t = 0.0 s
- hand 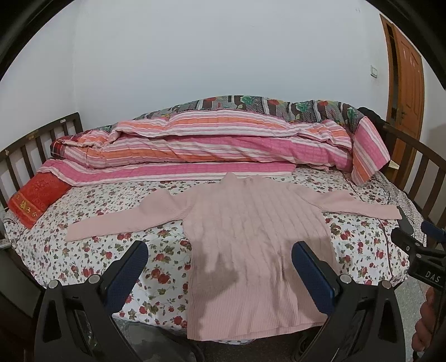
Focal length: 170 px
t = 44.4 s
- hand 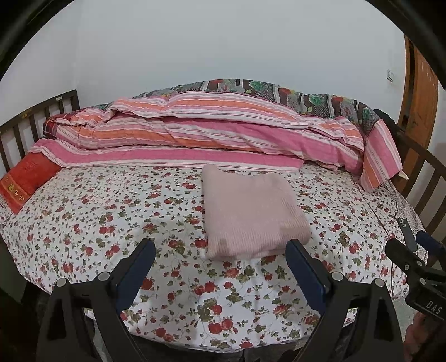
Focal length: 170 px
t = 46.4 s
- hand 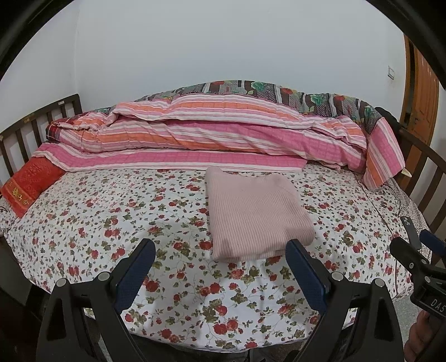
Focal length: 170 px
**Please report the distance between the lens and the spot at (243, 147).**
roughly 595 mm

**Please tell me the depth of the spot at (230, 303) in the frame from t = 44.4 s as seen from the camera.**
roughly 240 mm

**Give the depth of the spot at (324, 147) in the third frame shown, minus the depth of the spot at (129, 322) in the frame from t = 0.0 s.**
326 mm

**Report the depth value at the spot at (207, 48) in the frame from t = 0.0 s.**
roughly 627 mm

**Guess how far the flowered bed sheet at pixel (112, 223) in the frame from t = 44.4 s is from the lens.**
roughly 331 mm

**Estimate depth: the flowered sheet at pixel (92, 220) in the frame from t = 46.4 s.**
roughly 344 mm

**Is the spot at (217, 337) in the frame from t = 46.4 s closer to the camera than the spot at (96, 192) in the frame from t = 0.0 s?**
yep

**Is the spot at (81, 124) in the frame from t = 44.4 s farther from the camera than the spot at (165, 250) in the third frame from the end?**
yep

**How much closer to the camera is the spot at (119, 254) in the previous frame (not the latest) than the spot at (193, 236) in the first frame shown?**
107 mm

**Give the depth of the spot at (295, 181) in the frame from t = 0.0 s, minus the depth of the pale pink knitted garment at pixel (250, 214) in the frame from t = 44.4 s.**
289 mm

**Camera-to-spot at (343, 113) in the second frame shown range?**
roughly 551 mm

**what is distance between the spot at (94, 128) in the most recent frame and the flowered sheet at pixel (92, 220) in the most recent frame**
roughly 491 mm

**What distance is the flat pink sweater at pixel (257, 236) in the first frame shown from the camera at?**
roughly 373 mm

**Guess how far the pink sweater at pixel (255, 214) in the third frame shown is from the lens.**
roughly 323 mm

